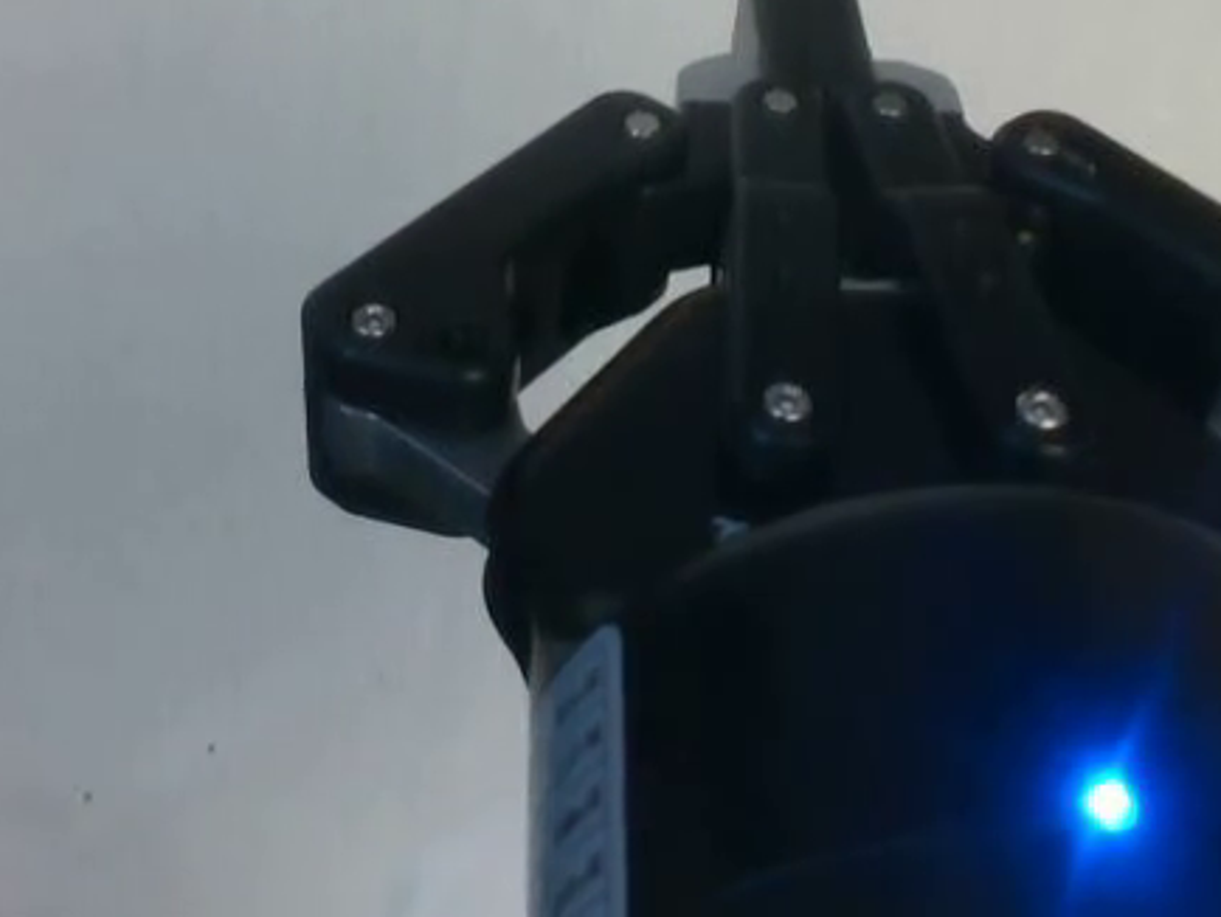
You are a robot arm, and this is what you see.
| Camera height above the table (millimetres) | 485 |
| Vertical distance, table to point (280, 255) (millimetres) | 0 |
